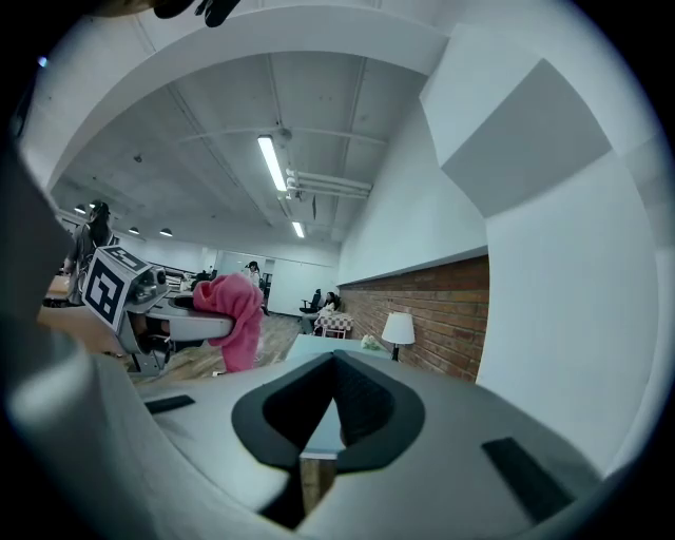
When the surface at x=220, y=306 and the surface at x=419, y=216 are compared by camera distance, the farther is the surface at x=419, y=216.
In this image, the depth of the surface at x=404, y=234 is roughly 102 cm.
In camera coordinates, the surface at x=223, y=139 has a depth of 174 cm.
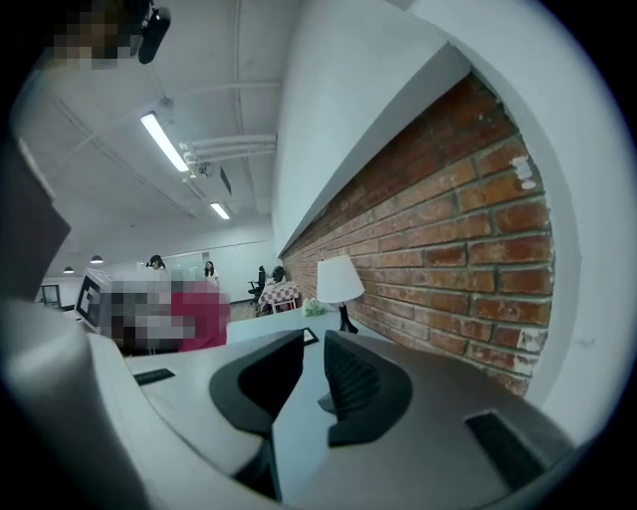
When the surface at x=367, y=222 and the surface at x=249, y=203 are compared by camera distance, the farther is the surface at x=249, y=203.
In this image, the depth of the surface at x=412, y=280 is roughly 40 cm.
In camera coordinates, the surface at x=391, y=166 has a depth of 40 cm.
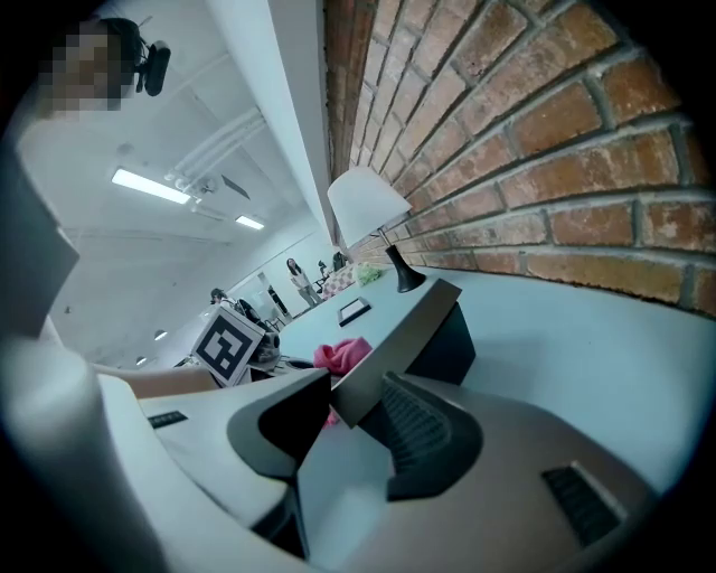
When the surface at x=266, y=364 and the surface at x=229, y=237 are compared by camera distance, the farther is the surface at x=229, y=237.
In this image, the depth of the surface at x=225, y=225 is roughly 338 cm.
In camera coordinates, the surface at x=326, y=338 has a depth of 49 cm.
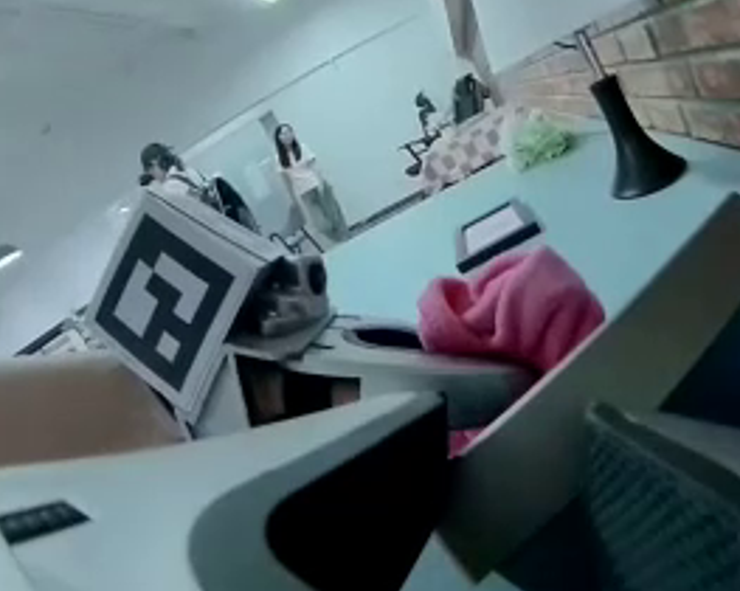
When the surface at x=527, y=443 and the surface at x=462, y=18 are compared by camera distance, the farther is the surface at x=462, y=18.
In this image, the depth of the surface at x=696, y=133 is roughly 39 cm.
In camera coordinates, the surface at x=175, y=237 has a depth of 17 cm.
